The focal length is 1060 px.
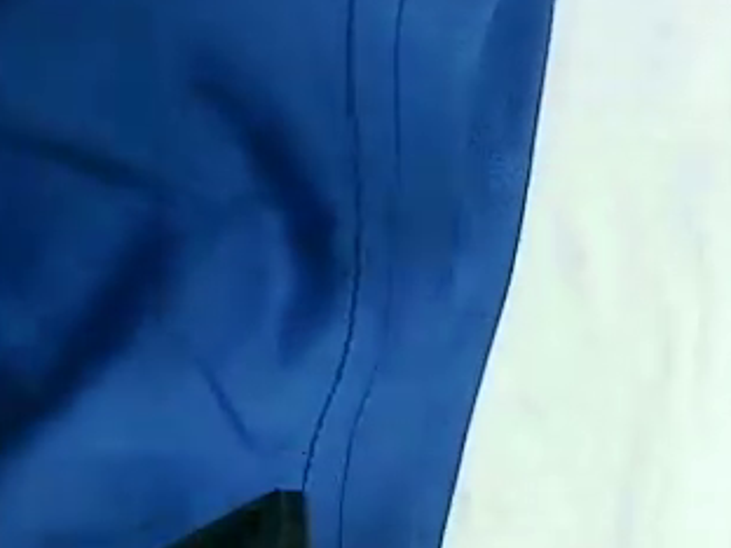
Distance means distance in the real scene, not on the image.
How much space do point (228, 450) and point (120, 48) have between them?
2.82 inches

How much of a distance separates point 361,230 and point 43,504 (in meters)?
0.077

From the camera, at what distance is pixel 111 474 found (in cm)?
18.8

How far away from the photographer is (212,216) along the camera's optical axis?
0.563ft

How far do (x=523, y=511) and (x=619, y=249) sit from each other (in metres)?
0.052

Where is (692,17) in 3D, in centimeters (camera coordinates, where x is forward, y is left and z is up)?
(15.9, -4.7, 3.6)

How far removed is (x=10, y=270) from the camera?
0.566 ft

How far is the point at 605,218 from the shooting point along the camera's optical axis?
170 millimetres

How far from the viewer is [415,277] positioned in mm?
174

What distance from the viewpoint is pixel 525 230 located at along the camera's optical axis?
17.1 centimetres

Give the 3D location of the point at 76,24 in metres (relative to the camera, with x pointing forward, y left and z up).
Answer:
(0.160, 0.043, 0.037)

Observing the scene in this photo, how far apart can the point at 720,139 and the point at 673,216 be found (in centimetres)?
1.3

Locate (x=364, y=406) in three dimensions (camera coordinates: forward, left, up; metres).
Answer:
(0.183, 0.000, -0.023)

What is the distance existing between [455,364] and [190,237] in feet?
0.160

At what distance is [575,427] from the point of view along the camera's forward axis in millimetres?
184

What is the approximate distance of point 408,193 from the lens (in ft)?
0.555

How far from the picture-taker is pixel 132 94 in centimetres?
16.3

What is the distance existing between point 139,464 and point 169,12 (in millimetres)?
79
